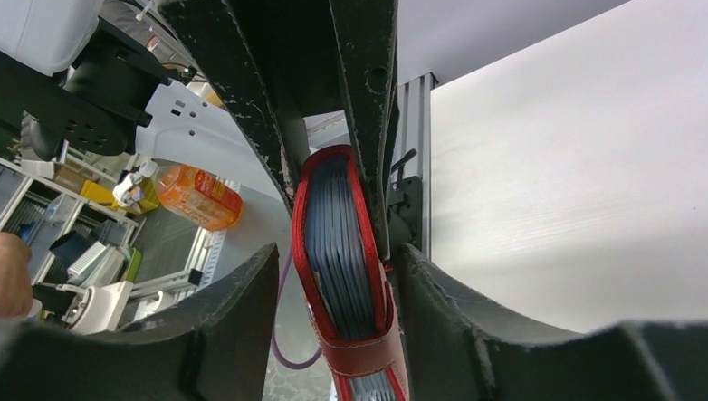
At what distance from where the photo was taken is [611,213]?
1.255ft

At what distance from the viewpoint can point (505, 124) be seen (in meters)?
0.513

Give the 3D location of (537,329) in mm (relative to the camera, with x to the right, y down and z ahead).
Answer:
(33, 23, 70)

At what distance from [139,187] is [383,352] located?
11.805 feet

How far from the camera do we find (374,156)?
5.88 inches

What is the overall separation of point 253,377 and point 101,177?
4.646 meters

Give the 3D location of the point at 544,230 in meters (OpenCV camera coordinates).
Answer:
(0.199, 0.031, 0.413)

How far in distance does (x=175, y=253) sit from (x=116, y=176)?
6.434 feet

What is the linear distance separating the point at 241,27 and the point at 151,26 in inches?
20.98

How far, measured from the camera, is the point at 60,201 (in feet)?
10.213

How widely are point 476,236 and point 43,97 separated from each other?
0.433m

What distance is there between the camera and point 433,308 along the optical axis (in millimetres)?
88

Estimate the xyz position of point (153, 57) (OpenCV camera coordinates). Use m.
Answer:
(-0.183, -0.130, 0.350)

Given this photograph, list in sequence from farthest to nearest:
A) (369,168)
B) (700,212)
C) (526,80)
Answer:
(526,80), (700,212), (369,168)

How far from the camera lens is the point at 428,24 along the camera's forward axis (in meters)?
0.595

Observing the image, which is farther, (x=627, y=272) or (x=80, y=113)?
(x=627, y=272)

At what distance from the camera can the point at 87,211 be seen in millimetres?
3322

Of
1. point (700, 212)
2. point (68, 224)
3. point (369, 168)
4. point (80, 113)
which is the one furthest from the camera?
point (68, 224)

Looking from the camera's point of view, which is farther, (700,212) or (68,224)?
(68,224)

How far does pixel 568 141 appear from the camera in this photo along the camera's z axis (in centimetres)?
44.9

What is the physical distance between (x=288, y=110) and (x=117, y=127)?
0.236 m

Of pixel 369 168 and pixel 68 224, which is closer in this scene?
pixel 369 168

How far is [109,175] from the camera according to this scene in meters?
4.010
